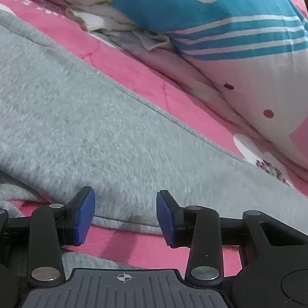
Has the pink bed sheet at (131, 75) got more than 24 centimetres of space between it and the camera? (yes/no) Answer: Yes
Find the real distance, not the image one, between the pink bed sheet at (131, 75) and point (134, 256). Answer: Roughly 32.4 centimetres
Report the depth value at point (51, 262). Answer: Roughly 6.7 centimetres
